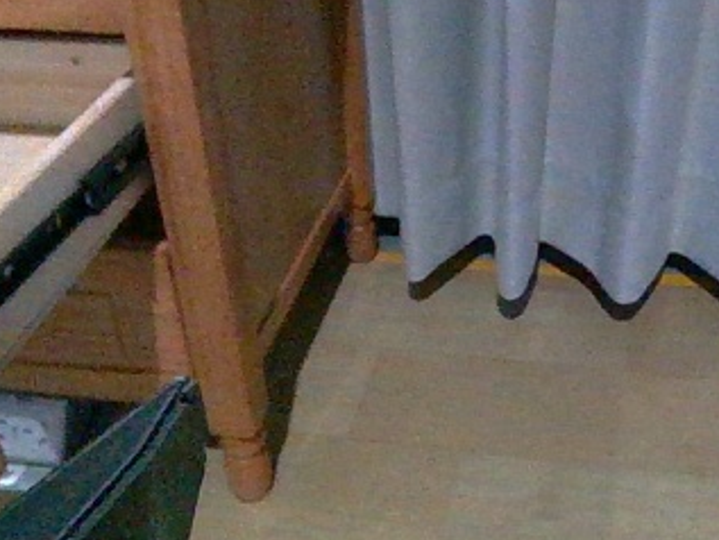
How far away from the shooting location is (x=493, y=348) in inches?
37.19

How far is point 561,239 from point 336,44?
31.2 centimetres

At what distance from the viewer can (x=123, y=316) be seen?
0.656 m

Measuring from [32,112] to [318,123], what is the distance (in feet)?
0.939

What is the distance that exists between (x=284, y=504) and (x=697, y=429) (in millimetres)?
380

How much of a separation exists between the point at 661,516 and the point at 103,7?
0.575 meters

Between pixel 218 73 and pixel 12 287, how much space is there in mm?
185

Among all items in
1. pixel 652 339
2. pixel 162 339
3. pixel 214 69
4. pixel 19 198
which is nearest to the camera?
pixel 19 198

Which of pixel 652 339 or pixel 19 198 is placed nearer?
pixel 19 198

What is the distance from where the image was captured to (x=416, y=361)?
939mm

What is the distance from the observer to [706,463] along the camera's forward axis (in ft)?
2.577

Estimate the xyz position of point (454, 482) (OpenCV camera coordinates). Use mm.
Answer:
(85, 185, 800)

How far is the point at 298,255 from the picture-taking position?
782 millimetres

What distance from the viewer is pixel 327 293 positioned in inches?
41.44

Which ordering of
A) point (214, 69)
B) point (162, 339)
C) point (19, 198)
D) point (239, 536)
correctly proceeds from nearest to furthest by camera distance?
point (19, 198) → point (214, 69) → point (162, 339) → point (239, 536)

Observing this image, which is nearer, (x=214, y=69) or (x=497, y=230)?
(x=214, y=69)

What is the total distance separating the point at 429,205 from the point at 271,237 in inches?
10.66

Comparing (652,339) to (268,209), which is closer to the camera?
(268,209)

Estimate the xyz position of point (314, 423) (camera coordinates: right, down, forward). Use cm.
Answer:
(-4.0, 14.3, 87.6)

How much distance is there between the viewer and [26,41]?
1.830ft

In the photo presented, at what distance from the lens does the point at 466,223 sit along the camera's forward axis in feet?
3.243

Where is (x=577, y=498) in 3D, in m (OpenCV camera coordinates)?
(0.188, 0.196, 0.771)

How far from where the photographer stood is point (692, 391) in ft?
2.822
